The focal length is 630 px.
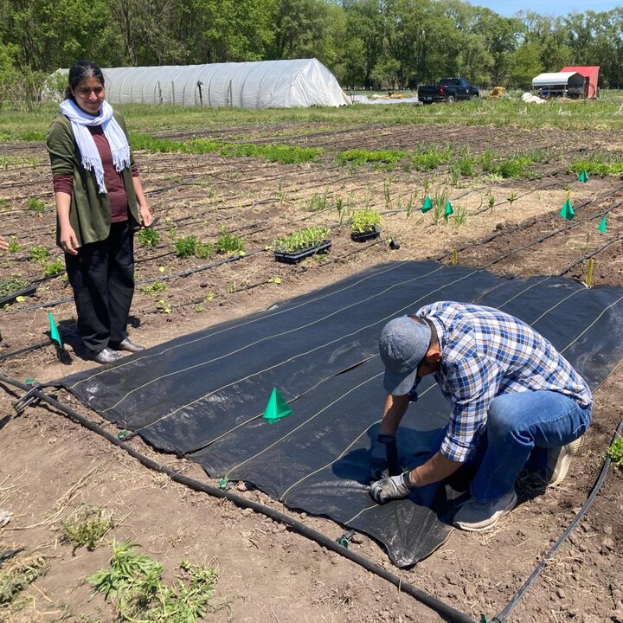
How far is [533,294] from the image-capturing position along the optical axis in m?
4.94

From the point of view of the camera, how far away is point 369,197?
9.38 m

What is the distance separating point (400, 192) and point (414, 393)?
24.8 ft

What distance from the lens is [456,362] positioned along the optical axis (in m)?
2.28

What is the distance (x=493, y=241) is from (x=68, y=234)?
468cm

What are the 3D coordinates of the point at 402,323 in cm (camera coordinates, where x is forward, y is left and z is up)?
(224, -33, -4)

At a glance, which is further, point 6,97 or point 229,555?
point 6,97

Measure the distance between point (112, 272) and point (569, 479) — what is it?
3105 millimetres

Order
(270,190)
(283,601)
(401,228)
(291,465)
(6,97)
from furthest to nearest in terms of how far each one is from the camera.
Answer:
(6,97) → (270,190) → (401,228) → (291,465) → (283,601)

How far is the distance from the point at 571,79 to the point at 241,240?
144 feet

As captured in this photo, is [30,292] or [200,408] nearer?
[200,408]

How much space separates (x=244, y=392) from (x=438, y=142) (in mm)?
13123

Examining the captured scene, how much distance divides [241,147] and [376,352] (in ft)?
35.6

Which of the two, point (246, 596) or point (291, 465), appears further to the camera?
point (291, 465)

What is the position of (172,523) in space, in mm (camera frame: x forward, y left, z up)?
(2826, 626, -957)

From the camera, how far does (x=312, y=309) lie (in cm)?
489

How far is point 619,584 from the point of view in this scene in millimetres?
2426

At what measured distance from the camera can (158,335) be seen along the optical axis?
4.89m

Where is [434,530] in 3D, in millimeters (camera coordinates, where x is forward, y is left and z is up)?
(2635, -518, -921)

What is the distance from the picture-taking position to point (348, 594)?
2.39 meters

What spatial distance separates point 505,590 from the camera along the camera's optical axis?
7.85 ft

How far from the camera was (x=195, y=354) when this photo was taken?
163 inches

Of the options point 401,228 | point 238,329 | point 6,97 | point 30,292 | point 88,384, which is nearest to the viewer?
point 88,384
